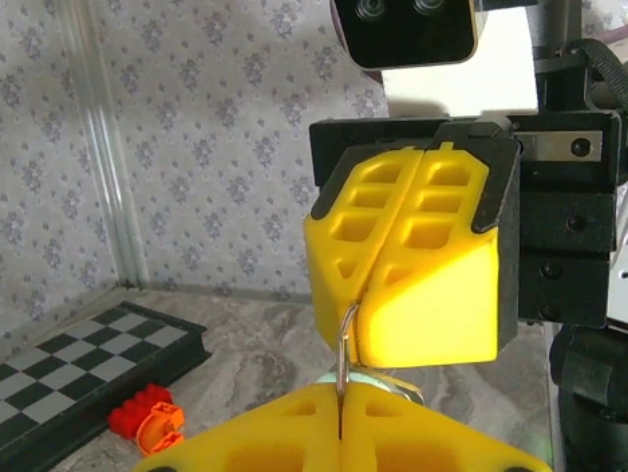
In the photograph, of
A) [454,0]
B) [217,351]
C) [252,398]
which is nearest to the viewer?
[454,0]

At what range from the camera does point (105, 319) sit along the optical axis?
2.460 ft

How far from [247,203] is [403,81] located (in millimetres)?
724

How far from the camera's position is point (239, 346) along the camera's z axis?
72.5 cm

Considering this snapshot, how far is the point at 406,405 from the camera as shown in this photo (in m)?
0.080

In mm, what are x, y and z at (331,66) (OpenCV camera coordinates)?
(25, -249, 763)

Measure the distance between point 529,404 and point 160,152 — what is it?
2.279ft

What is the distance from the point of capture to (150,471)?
0.215ft

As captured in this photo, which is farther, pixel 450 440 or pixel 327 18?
pixel 327 18

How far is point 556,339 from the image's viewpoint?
441 mm

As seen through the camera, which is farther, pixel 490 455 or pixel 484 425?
pixel 484 425

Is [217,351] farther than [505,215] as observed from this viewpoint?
Yes

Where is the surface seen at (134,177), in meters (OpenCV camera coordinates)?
(-0.324, -0.106, 0.955)

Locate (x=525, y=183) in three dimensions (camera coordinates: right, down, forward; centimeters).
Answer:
(6.9, -1.7, 16.8)

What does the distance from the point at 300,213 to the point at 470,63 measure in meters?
0.698

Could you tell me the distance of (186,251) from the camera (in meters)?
0.973

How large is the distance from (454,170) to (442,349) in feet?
0.168

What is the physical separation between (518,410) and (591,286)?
0.441m

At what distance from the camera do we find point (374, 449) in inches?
2.75

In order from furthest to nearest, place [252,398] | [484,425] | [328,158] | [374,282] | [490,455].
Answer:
[252,398] > [484,425] > [328,158] > [374,282] > [490,455]

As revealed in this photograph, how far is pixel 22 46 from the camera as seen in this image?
79.2 cm

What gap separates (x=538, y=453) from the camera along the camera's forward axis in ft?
1.612

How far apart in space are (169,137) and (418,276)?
851 millimetres
